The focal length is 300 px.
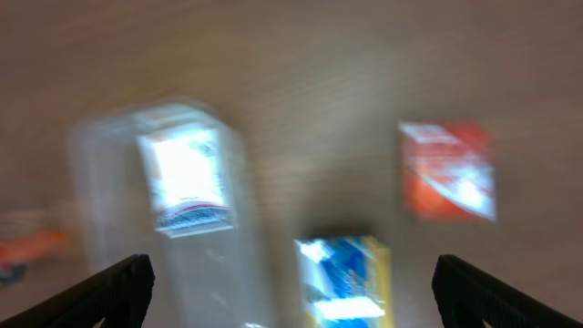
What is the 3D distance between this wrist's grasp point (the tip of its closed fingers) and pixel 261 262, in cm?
26.5

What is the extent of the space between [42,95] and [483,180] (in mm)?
550

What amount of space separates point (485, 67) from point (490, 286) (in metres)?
0.31

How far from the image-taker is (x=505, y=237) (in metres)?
0.30

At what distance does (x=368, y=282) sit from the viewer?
294 mm

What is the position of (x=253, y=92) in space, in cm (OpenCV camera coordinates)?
(-4.1, -8.2, 34.4)

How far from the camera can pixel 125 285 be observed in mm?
82

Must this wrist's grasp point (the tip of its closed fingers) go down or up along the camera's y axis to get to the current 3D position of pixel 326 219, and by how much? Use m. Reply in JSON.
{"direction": "down", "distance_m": 0.028}

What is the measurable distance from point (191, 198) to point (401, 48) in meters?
0.27

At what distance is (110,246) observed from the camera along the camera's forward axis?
37.8 centimetres

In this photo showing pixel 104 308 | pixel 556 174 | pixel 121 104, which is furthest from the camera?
pixel 121 104

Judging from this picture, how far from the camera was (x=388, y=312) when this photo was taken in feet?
1.06

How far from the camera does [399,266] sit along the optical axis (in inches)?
12.56

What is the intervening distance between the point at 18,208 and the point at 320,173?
16.32 inches

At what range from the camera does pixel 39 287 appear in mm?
397

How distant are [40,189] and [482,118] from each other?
0.55 metres

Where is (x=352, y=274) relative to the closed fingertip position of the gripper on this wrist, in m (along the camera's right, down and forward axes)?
(0.064, 0.077, 0.201)

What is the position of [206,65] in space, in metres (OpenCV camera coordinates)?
(-0.099, -0.117, 0.353)

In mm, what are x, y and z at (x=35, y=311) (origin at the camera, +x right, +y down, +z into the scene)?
(-52, 31, 60)

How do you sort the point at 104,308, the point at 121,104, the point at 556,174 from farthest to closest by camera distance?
1. the point at 121,104
2. the point at 556,174
3. the point at 104,308

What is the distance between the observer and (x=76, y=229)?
0.39m

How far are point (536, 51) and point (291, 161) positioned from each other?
0.27 meters

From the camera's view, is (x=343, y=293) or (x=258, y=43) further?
(x=258, y=43)

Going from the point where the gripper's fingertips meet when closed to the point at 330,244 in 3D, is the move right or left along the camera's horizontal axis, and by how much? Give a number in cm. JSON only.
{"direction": "right", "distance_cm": 4.3}

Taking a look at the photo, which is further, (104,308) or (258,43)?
(258,43)

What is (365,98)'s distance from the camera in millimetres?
323
